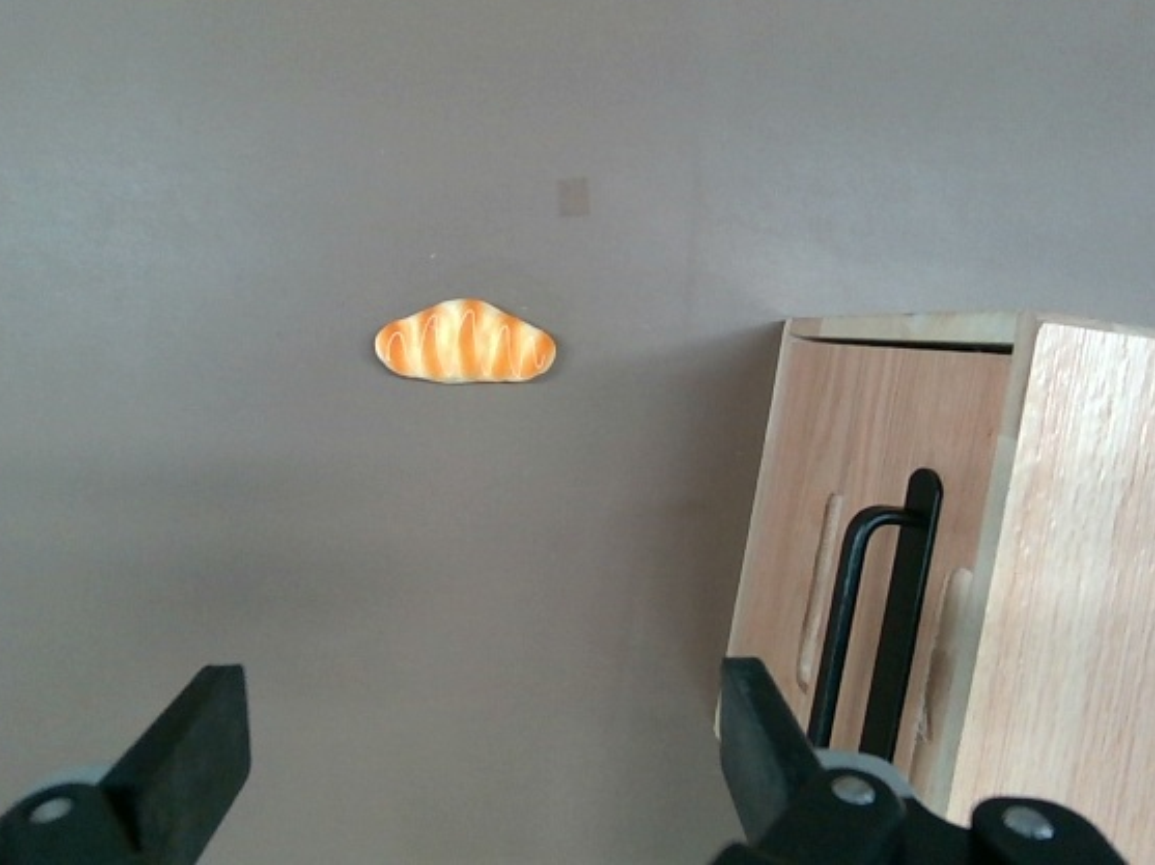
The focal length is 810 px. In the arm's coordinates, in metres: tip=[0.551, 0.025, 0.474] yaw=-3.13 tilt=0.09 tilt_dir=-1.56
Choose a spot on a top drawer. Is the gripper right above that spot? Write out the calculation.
Top drawer: at (844, 492)
Spot straight below the gripper: (520, 400)
Gap right in the picture ≈ 0.194 m
Gap up in the picture ≈ -0.039 m
Picture right, in the arm's axes = (cos(yaw), sin(yaw)) = (cos(-3.13), sin(-3.13)) = (-1.000, -0.012)
Picture up, in the arm's axes = (-sin(yaw), cos(yaw)) = (0.012, -1.000)
Move = gap right × picture right + gap up × picture up = 0.194 × (-1.000, -0.012) + (-0.039) × (0.012, -1.000) = (-0.194, 0.037) m
Target = tip + move = (0.551, 0.025) + (-0.194, 0.037) = (0.357, 0.062) m
Distance to move = √((-0.194)² + 0.037²) = 0.197 m
Lined up (within 0.02 m)? 0.197 ≥ 0.02, so no
